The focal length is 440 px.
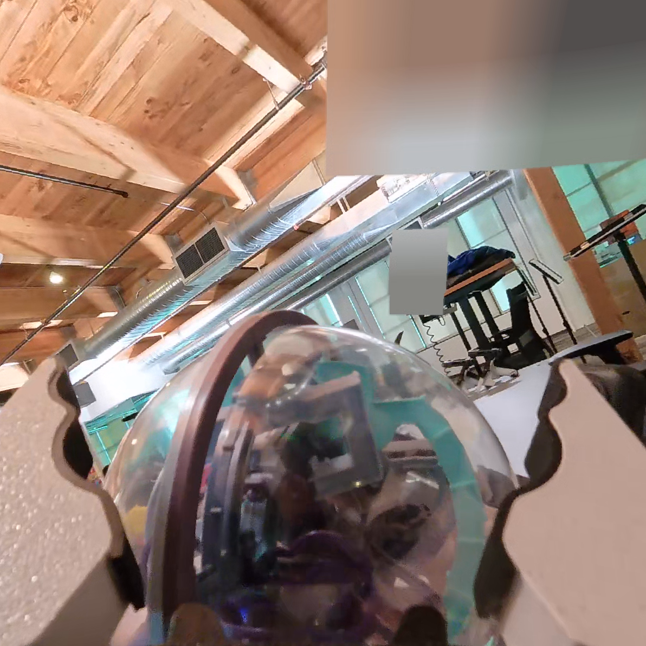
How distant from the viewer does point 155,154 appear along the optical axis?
378.7 centimetres

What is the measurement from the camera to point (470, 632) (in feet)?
0.38

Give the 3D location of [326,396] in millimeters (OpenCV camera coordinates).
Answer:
(1, 25, 141)

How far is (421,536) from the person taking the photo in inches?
4.92

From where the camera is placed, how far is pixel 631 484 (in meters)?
0.08

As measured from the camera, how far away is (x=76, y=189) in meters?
3.94

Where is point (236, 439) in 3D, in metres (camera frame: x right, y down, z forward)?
(-0.026, 0.035, 0.122)

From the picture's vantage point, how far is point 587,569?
6.3 centimetres

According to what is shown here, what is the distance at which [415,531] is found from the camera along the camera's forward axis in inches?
4.93

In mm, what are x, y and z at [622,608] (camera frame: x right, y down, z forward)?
(42, 41, 57)

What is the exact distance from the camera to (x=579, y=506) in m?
0.07

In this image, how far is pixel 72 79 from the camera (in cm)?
299.0

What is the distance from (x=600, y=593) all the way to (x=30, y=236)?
4683 millimetres
